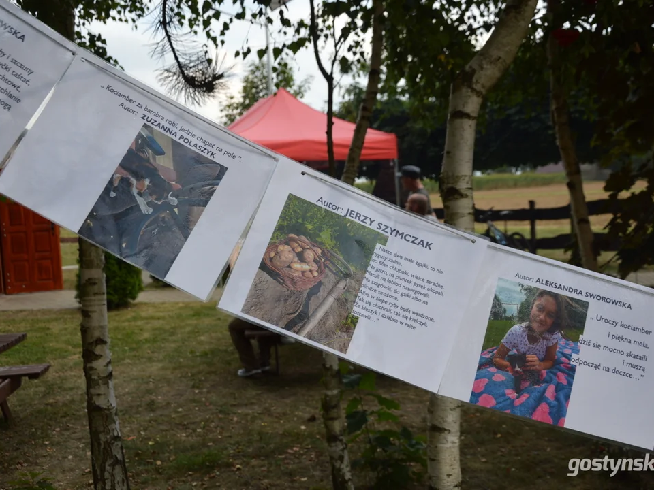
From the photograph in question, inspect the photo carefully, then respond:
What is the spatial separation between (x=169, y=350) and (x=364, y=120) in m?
4.82

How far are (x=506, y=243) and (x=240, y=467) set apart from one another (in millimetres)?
9755

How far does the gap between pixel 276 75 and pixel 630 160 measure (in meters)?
2.79

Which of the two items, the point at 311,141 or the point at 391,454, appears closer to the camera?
the point at 391,454

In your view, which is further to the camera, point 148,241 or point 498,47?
point 498,47

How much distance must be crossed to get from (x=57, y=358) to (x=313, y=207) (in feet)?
19.1

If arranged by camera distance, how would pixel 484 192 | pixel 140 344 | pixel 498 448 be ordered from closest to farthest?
1. pixel 498 448
2. pixel 140 344
3. pixel 484 192

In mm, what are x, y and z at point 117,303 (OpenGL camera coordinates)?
(-3297, -927, -10161)

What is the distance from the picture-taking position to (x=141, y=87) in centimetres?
202

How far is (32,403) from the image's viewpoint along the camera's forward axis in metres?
5.41

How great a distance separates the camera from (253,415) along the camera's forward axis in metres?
5.06

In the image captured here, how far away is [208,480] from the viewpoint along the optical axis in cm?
382

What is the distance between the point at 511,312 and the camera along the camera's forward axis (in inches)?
80.3

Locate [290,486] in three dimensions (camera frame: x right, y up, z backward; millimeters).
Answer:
(-212, -1404, -3736)

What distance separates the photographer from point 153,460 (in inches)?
163

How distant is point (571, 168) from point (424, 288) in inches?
106

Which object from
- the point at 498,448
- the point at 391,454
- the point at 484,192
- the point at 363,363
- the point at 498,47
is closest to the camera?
the point at 363,363

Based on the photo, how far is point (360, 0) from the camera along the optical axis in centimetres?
279

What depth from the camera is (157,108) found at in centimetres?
202

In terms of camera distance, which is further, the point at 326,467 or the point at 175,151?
the point at 326,467

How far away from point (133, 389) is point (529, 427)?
3413 millimetres

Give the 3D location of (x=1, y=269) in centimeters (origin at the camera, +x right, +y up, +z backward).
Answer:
(-559, -43, -1113)

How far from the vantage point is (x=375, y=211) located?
2.03 metres
